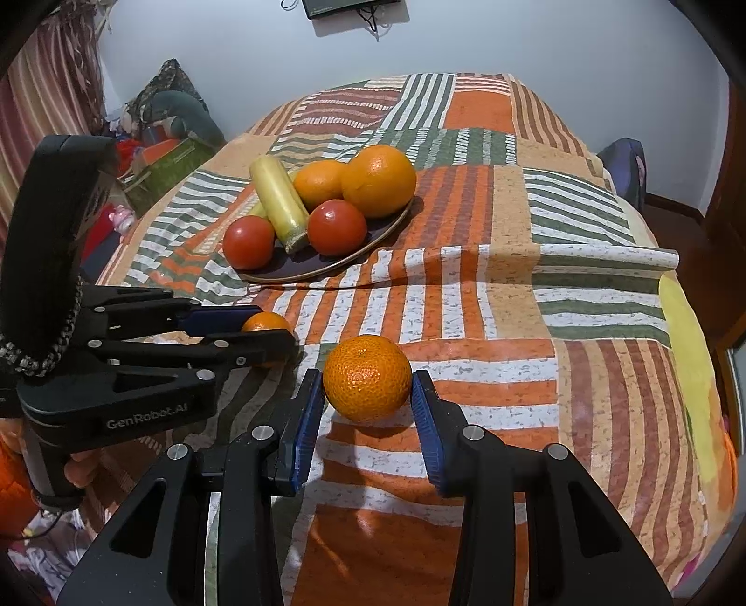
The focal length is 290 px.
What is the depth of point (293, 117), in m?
0.469
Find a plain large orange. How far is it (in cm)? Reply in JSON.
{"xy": [379, 179], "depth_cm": 21.0}
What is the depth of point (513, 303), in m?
0.169
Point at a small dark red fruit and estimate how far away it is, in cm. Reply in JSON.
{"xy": [338, 228], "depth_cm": 20.9}
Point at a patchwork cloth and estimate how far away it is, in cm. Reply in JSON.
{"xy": [516, 285], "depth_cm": 17.8}
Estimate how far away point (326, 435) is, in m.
0.130
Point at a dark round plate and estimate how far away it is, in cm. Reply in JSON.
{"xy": [293, 266], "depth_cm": 24.2}
